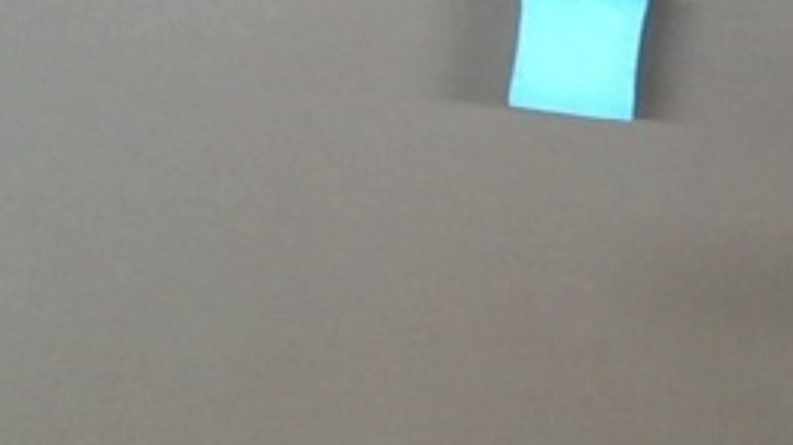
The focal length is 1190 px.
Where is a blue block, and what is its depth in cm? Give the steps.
Position in the image: (581, 38)
Edges: (520, 42), (638, 55)
Size in the image = sqrt((638 - 520)**2 + (55 - 42)**2) = 119 px
Real size ~ 6.0 cm
Depth = focal length * real size / size in the image = 1190 * 6.0 / 119 = 60.0 cm
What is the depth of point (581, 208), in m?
0.632
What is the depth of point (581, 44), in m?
0.599
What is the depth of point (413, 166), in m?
0.633
